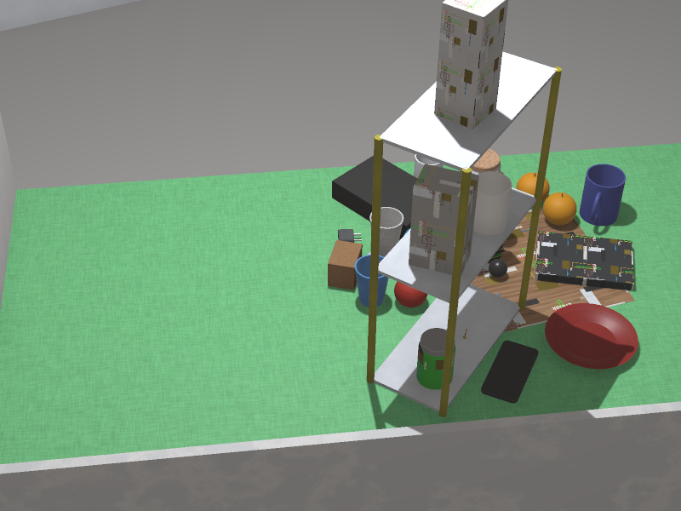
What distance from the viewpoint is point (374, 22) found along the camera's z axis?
4745 mm

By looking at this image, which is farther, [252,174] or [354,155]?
[354,155]

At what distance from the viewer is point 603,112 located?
168.44 inches

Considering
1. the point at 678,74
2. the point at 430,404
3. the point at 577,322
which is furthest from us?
the point at 678,74

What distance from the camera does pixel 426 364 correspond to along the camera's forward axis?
2.183m

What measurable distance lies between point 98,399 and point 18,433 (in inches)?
6.16

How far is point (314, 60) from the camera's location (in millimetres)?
4532

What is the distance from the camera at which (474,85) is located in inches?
72.39

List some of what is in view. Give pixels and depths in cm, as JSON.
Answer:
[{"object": "mug", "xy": [492, 203], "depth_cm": 208.1}, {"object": "jar", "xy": [432, 358], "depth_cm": 216.7}]

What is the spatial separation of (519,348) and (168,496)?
74.3cm

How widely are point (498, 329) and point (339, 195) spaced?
518 millimetres

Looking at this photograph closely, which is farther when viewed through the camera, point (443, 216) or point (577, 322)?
point (577, 322)

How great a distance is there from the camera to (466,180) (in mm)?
1816

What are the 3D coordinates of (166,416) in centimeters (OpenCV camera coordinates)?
(-32.3, 29.8, 218.4)

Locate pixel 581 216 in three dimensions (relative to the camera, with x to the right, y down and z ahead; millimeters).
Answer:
(538, -86, 2622)

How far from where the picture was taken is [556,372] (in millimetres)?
2273

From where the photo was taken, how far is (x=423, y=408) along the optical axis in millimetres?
2202

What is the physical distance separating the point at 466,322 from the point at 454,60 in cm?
69.2
